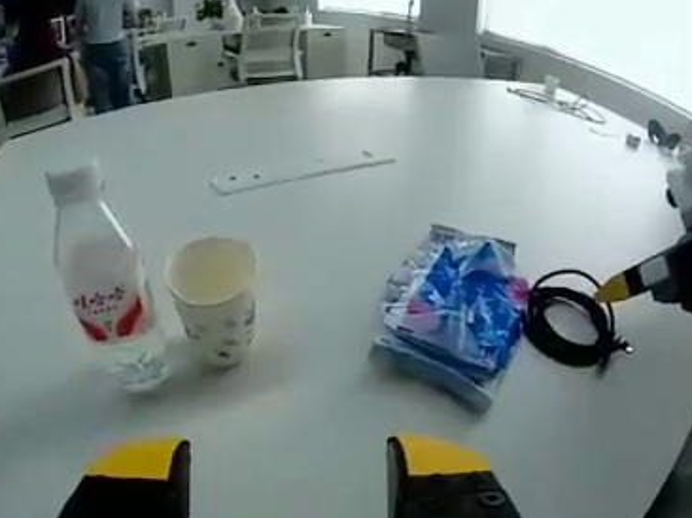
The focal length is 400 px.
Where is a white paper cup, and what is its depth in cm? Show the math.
Pixel: (212, 271)
Endpoints: (210, 239), (210, 363)
Apparent size = 363 − 239 = 124 px
Actual size ≈ 9.3 cm
Depth = focal length × actual size / apparent size = 400 × 9.3 / 124 = 30.0 cm
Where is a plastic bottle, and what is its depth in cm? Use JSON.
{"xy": [99, 265], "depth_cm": 20.8}
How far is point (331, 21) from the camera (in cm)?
401.6
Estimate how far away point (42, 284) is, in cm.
37.3
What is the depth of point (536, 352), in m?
0.299
